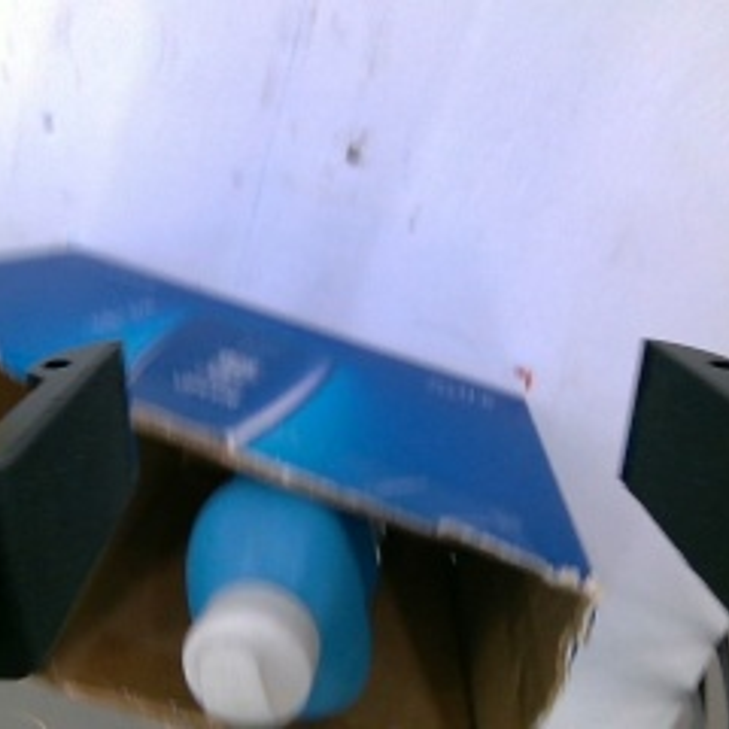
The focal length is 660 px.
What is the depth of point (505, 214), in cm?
30.5
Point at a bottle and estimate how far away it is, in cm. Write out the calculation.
Position in the image: (284, 554)
Opposite edges: (190, 597), (369, 611)
Size in pixels = sqrt((369 - 190)^2 + (611 - 597)^2) = 180 px
Actual size: about 5.0 cm
Depth = focal length * actual size / size in pixels = 660 * 5.0 / 180 = 18.3 cm
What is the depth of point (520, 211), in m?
0.304
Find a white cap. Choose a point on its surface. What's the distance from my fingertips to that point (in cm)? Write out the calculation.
Where the fingertips would meet: pixel (381, 401), depth: about 11.2 cm
White cap: pixel (253, 636), depth: about 15.5 cm
Ahead = object depth - fingertip depth = 15.5 - 11.2 = 4.3 cm
Right of the fingertips: about -2.6 cm
Down from the fingertips: about 5.8 cm
Straight-line distance = sqrt(ahead^2 + right^2 + down^2) = sqrt(4.3^2 + (-2.6)^2 + 5.8^2) = 7.7 cm
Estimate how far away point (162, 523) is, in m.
0.300
